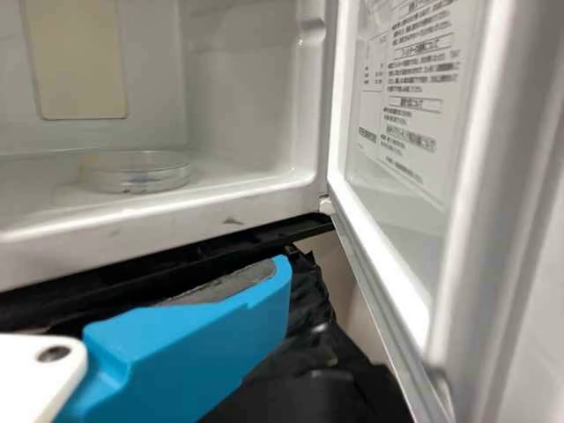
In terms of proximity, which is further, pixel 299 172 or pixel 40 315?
pixel 299 172

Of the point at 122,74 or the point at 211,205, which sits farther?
the point at 122,74

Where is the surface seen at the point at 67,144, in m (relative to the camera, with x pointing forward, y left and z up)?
(0.481, 0.258, 0.079)

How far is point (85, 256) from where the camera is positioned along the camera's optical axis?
0.920 feet

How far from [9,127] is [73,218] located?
0.829ft

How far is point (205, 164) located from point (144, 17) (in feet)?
0.67

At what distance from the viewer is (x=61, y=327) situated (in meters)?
0.28

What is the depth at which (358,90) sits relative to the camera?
303mm

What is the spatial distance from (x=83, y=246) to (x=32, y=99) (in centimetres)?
26.8

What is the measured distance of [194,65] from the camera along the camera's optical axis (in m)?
0.51

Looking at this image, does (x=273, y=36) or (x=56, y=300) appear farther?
(x=273, y=36)

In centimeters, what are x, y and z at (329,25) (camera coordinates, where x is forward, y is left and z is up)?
(34.5, -4.1, 16.0)

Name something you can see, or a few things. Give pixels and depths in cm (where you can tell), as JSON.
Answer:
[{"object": "door", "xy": [402, 189]}, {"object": "white cabinet", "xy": [251, 105], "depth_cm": 44.4}]

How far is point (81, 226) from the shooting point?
274 millimetres

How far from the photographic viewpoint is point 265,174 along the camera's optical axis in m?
0.41

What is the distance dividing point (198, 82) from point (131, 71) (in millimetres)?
82

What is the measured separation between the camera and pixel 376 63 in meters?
0.25

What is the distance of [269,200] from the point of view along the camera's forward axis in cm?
35.9
